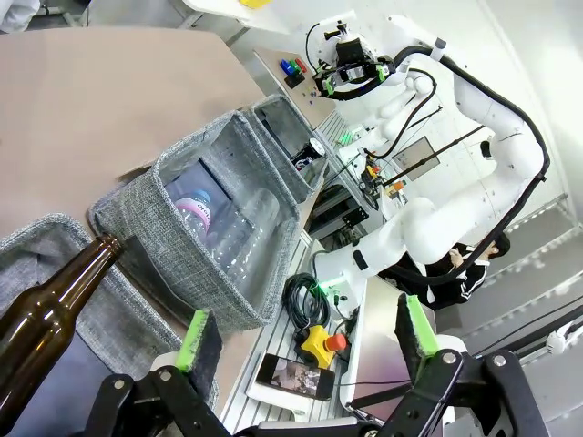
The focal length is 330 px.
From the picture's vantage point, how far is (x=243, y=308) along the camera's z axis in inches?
13.32

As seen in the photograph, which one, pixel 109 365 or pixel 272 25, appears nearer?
pixel 109 365

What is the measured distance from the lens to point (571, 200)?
2.89m

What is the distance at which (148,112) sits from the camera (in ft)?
1.63

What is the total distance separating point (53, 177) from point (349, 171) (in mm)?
1706

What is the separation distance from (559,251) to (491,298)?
3.047 feet

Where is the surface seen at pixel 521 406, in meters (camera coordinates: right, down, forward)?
(0.063, 0.051, 0.065)

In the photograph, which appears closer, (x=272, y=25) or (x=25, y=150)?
(x=25, y=150)

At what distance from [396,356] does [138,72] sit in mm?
1010

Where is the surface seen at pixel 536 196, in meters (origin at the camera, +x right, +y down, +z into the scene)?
(2.773, -0.308, 3.010)

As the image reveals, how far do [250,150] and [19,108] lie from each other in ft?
1.22

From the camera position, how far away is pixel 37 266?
0.798 ft

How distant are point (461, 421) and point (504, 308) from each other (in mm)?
2311

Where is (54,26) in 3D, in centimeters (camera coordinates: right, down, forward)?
(-140.1, -115.9, 132.4)

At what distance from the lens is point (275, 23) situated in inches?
86.61

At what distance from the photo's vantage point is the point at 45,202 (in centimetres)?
28.6

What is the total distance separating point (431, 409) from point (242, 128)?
50.9 cm

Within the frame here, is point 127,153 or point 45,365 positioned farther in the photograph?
point 127,153

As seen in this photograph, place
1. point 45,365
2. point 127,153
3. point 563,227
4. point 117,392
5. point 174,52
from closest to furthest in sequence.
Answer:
point 117,392 < point 45,365 < point 127,153 < point 174,52 < point 563,227

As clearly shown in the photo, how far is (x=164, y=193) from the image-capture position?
11.25 inches

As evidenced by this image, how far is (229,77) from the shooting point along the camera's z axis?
2.715 ft

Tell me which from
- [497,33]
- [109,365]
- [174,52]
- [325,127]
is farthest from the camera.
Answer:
[497,33]

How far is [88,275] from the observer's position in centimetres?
21.7
